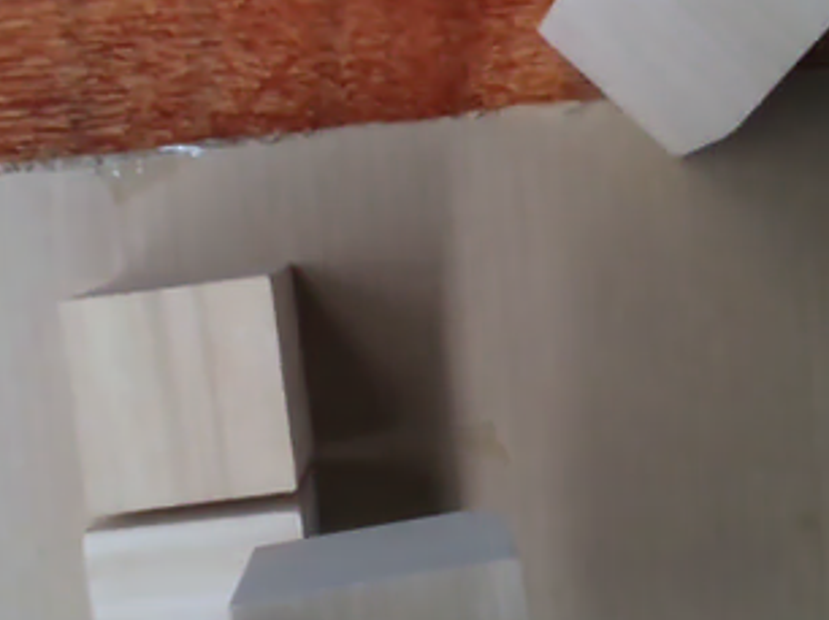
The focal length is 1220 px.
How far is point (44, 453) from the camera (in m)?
0.395
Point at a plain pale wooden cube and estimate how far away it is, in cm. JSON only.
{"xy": [185, 369], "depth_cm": 33.2}
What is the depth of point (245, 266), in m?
0.390
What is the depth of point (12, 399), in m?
0.393
